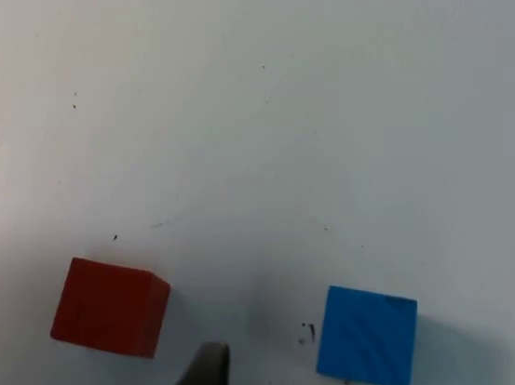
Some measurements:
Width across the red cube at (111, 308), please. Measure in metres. 0.066
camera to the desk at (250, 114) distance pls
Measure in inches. 16.2
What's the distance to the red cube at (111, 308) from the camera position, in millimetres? 329
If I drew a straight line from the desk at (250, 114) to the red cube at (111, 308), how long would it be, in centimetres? 17.3
